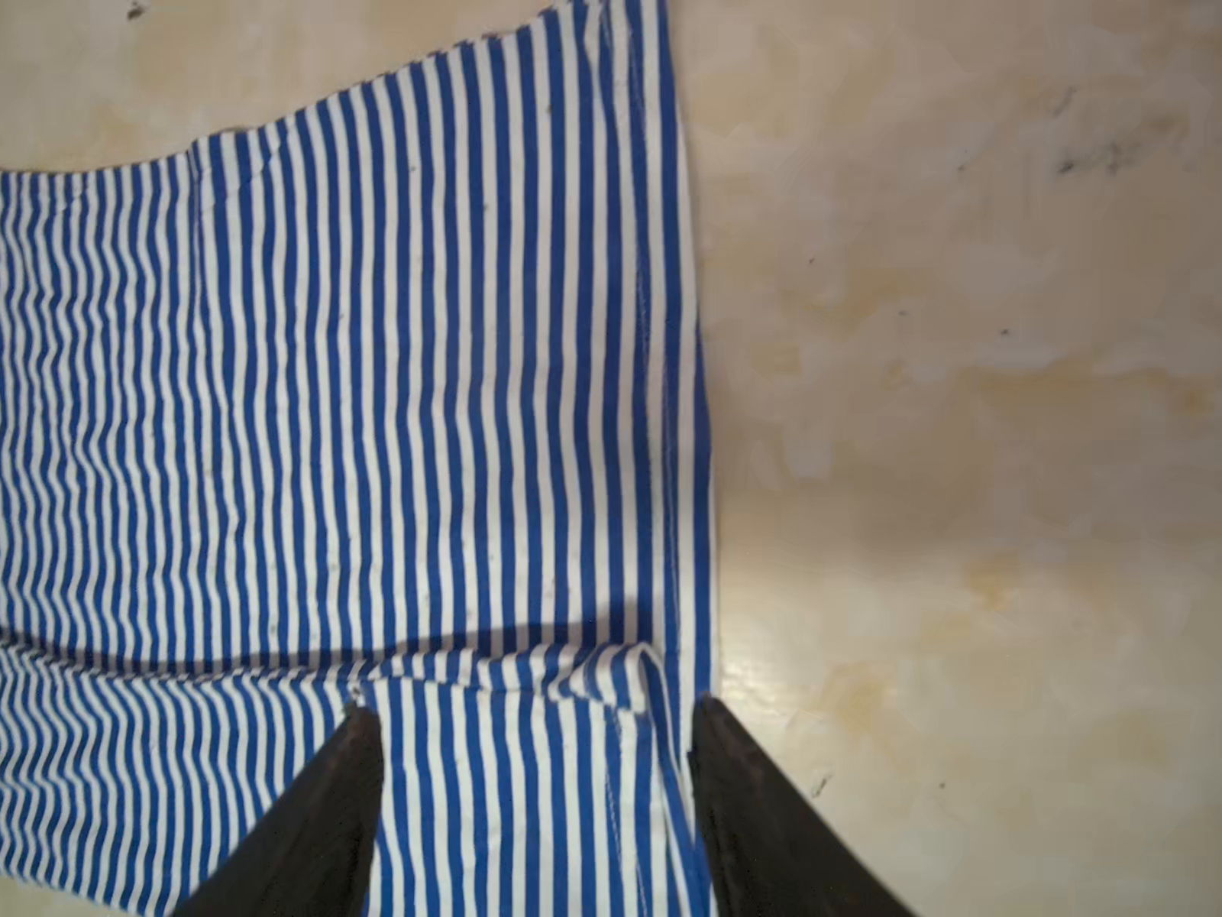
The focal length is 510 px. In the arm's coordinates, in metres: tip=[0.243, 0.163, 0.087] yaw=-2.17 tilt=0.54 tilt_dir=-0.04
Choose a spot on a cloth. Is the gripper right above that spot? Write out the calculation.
Cloth: pixel (266, 409)
Going straight down, the gripper lands at: (600, 597)
Error right in the picture ≈ -0.127 m
Error up in the picture ≈ 0.058 m
Picture right, in the arm's axes = (cos(yaw), sin(yaw)) = (cos(-2.17), sin(-2.17)) = (-0.564, -0.826)
Picture up, in the arm's axes = (-sin(yaw), cos(yaw)) = (0.826, -0.564)
Move = error right × picture right + error up × picture up = -0.127 × (-0.564, -0.826) + 0.058 × (0.826, -0.564) = (0.120, 0.072) m
New position = tip + move = (0.243, 0.163) + (0.120, 0.072) = (0.363, 0.235) m
Length of the move = √(0.120² + 0.072²) = 0.140 m
Lined up (within 0.02 m)? 0.140 ≥ 0.02, so no
